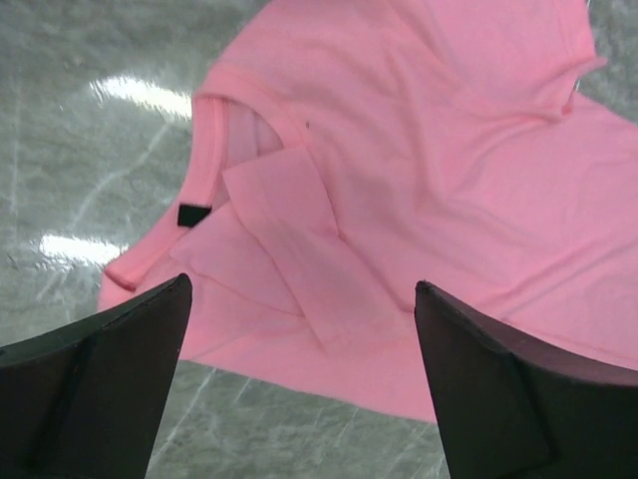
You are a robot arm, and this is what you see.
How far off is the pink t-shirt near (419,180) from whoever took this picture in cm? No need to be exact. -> 31
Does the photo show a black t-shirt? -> Nope.
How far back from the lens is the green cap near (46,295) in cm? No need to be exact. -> Green cap not visible.
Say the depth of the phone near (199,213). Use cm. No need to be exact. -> Can't see any phone.
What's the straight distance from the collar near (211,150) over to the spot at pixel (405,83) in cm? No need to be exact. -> 15
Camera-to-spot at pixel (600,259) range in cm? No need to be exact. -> 37
